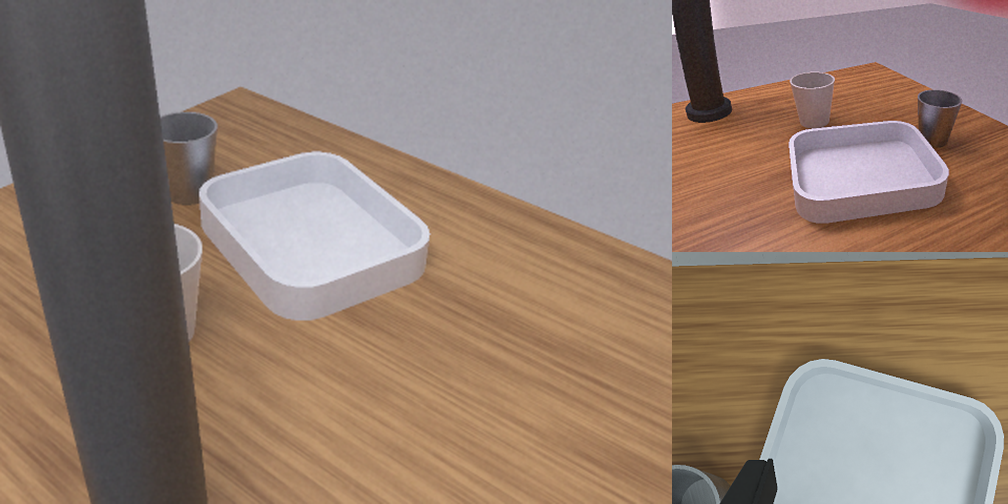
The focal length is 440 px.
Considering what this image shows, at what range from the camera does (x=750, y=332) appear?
1.547 feet

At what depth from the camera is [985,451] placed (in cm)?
43.2

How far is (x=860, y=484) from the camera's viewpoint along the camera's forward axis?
17.22 inches

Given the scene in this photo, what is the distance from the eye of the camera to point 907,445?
44.2 centimetres

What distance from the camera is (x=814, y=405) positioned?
0.453 metres

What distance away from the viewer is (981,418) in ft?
1.410

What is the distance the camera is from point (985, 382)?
1.486ft

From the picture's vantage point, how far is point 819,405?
45.2 centimetres

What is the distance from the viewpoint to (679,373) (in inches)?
18.36

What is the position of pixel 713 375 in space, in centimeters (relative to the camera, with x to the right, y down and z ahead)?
(-12.7, -0.3, 46.5)
